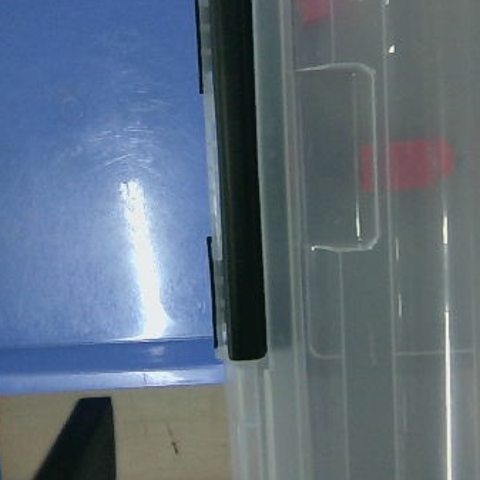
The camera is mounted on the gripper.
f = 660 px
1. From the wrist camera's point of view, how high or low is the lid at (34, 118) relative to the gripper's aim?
up 0.057 meters
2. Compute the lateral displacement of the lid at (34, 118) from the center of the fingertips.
left 0.178 meters
